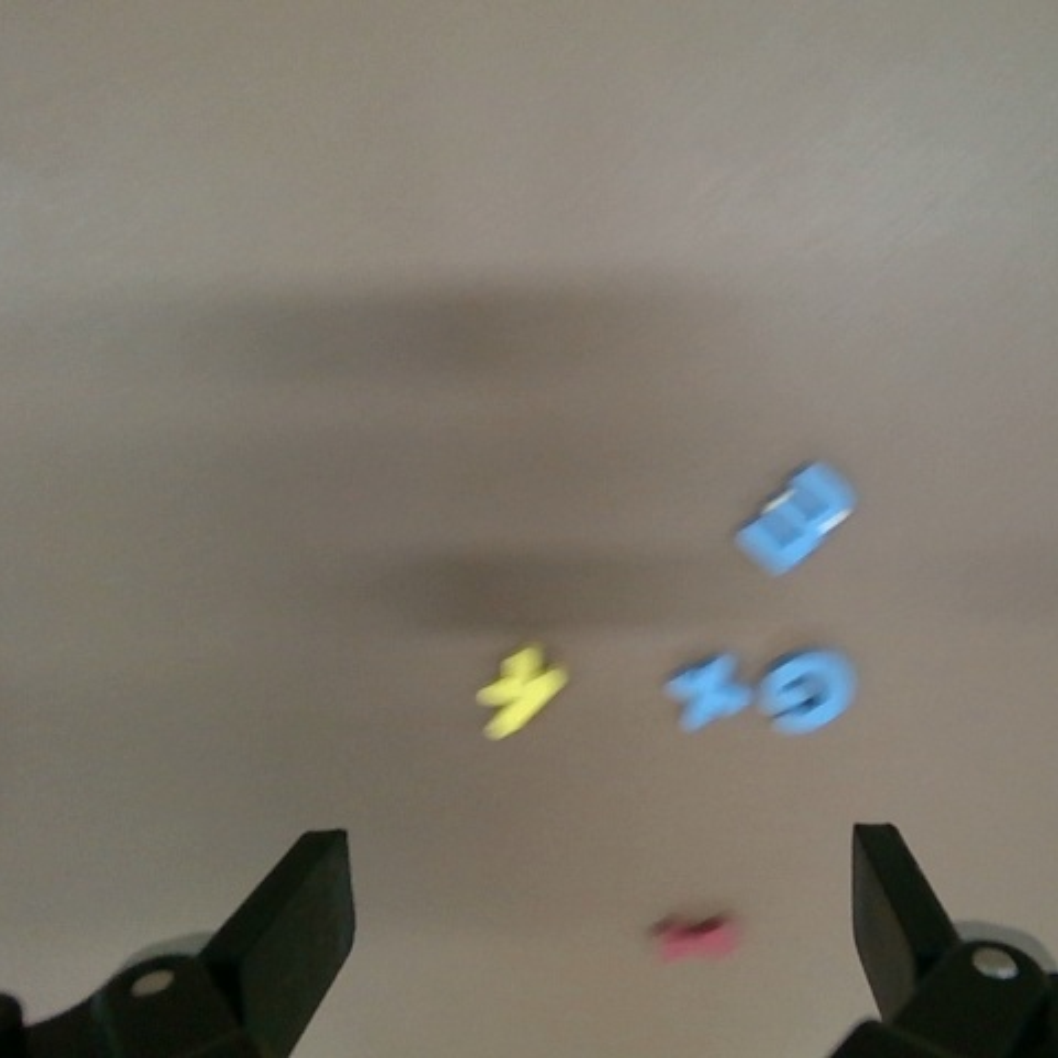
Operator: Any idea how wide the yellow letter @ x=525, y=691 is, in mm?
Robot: 22
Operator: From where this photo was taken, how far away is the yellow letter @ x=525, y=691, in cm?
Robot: 33.4
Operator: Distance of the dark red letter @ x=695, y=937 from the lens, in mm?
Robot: 373
